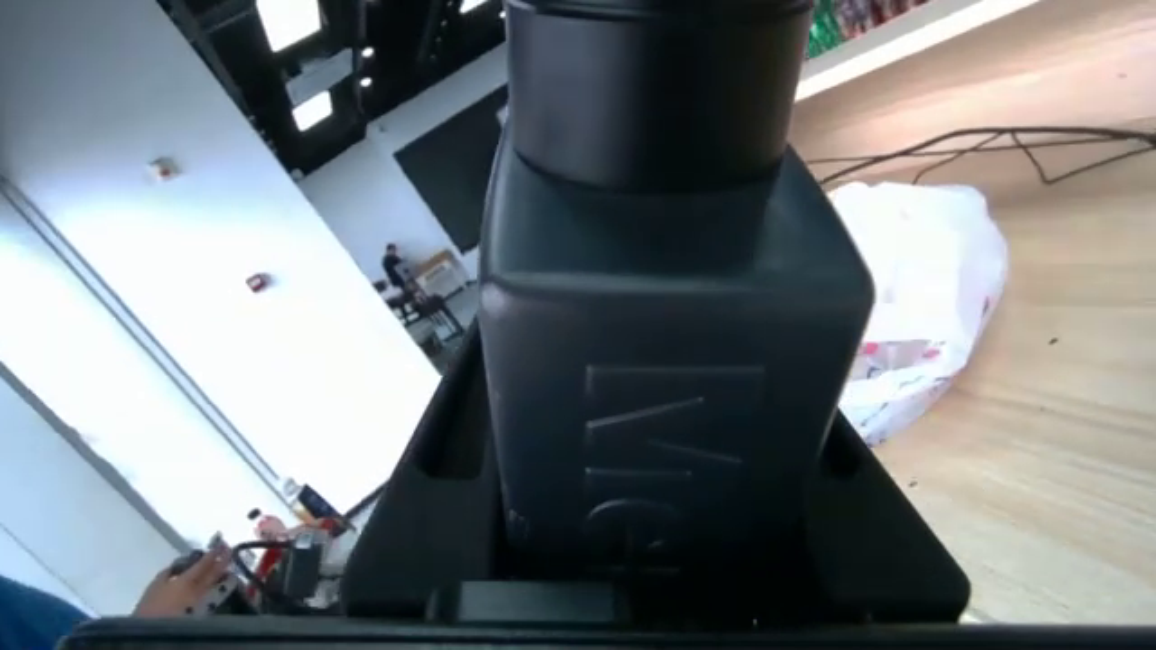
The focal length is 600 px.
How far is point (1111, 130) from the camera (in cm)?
55.0
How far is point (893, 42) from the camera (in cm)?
57.4
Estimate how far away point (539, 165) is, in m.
0.07
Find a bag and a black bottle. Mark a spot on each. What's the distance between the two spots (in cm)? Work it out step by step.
Bag: at (925, 233), depth ≈ 43.3 cm
Black bottle: at (672, 316), depth ≈ 5.5 cm
Offset across the image ≈ 25.3 cm
Depth offset = 43.3 − 5.5 = 37.8 cm
Distance = √(offset across the image² + depth offset²) = √(25.3² + 37.8²) = 45.5 cm
